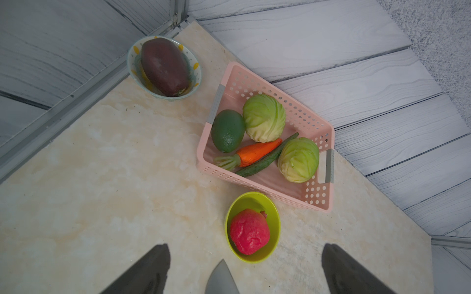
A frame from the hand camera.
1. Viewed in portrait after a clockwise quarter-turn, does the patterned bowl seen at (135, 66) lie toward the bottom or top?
top
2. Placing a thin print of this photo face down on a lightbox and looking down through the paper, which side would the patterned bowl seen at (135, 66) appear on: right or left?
right
